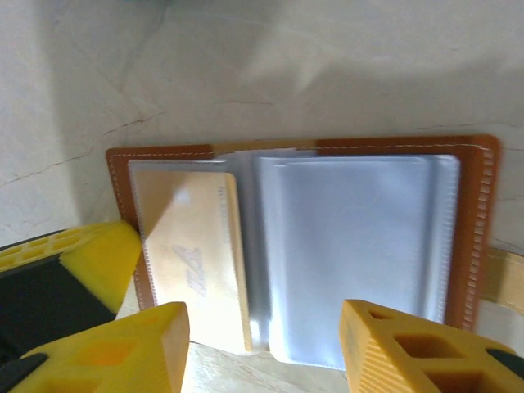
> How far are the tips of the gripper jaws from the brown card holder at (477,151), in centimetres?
9 cm
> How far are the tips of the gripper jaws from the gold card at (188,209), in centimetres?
6 cm
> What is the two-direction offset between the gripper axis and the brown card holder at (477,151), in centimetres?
right by 7 cm, up by 4 cm
